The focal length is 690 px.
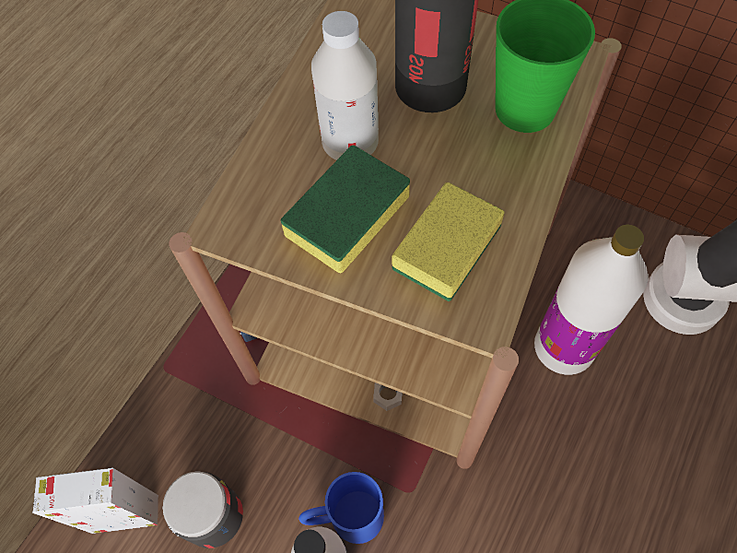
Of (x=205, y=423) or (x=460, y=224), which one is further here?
(x=205, y=423)

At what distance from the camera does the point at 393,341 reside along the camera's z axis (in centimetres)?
80.7

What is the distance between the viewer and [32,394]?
1688 millimetres

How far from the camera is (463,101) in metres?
0.726

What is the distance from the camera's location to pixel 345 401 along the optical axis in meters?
0.971

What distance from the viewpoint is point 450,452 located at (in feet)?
3.063

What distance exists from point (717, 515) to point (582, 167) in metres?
0.645

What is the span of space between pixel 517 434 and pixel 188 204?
1276 millimetres

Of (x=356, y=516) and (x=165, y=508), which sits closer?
(x=165, y=508)

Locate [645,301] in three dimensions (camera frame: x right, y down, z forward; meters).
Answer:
(0.411, 0.038, 1.031)

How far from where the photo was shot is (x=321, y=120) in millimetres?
658

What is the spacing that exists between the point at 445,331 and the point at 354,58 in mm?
247

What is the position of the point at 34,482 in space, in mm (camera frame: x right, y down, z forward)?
(-766, 472, 1590)

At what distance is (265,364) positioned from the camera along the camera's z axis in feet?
3.282

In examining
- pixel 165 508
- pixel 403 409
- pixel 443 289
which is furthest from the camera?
pixel 403 409

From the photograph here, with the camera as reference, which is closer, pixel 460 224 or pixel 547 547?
pixel 460 224

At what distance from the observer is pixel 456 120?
2.345ft

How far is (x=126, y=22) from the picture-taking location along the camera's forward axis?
226.6 centimetres

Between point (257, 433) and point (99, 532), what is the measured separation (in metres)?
0.237

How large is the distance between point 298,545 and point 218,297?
270 mm

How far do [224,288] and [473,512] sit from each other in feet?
1.608

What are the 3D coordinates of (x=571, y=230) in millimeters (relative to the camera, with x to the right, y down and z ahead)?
(322, -72, 1099)

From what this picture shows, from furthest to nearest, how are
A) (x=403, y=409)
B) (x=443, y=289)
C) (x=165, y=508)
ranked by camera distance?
1. (x=403, y=409)
2. (x=165, y=508)
3. (x=443, y=289)
